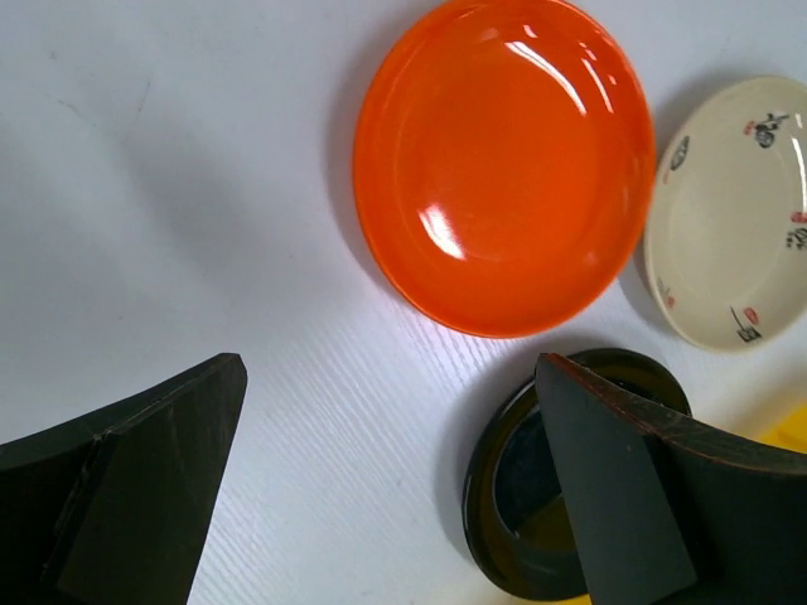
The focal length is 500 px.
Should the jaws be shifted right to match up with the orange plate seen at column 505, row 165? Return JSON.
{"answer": true}
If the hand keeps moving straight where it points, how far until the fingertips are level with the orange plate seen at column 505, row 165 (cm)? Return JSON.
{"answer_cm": 11.6}
